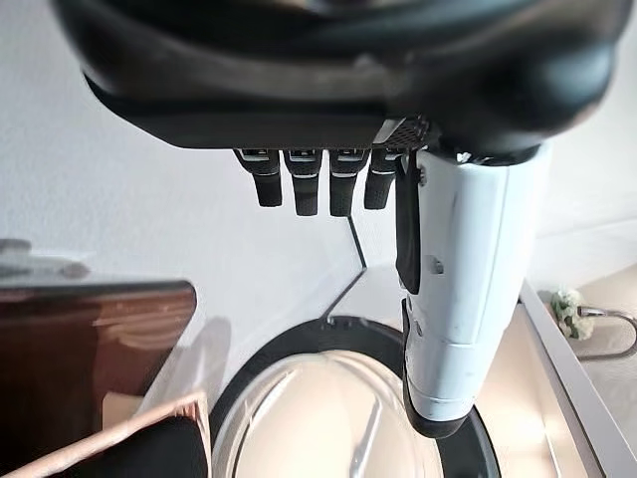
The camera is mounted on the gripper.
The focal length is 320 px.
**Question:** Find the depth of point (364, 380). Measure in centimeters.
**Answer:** Approx. 38.3 cm.

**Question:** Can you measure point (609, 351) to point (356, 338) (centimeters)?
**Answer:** Approx. 111.9 cm.

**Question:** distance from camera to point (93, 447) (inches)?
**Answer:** Approx. 8.8 in.

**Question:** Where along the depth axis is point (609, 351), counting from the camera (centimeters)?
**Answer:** Approx. 107.2 cm.

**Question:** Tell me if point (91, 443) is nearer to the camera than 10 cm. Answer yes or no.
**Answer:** No.

